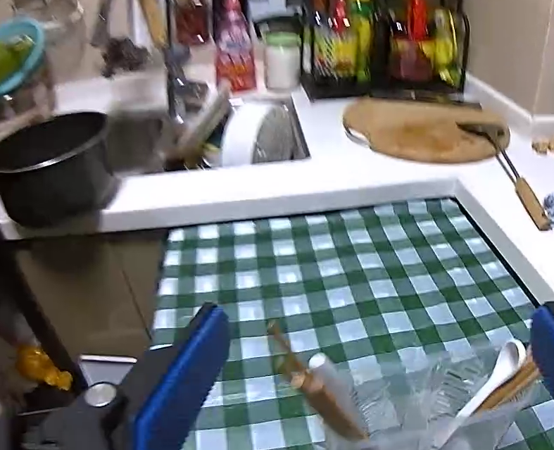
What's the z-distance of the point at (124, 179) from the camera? 735 millimeters
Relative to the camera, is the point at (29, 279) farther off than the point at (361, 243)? yes
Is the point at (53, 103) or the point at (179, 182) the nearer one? the point at (179, 182)
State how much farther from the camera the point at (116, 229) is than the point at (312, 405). 444 millimeters
